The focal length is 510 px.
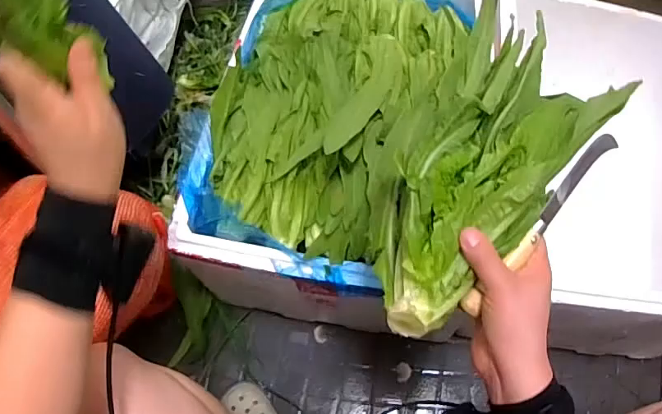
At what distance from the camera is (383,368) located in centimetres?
88.9

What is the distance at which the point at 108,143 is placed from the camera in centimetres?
31.9

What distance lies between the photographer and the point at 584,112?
0.449 metres

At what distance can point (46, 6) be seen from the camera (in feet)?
0.872

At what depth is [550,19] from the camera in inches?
35.06

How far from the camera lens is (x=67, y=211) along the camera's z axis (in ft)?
1.057

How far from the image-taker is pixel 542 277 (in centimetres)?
38.1

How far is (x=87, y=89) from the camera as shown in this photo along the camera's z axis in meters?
0.303

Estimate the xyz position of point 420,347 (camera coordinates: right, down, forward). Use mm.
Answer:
(173, 264, 916)

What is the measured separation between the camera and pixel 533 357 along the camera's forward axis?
350mm
